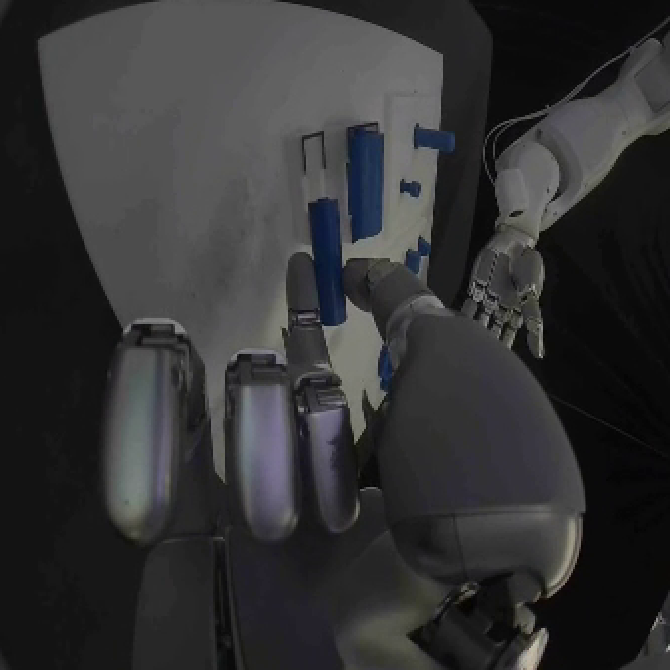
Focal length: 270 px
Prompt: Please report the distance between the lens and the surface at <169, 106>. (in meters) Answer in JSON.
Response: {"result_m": 0.088}

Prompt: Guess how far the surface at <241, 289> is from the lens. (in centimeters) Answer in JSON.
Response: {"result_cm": 15.2}

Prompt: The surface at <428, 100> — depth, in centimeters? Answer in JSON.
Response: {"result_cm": 25.2}

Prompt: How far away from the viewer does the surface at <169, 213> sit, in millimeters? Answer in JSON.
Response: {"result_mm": 105}

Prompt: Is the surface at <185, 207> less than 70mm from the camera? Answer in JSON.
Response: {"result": false}

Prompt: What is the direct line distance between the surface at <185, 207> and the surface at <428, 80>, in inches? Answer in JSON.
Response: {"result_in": 11.5}

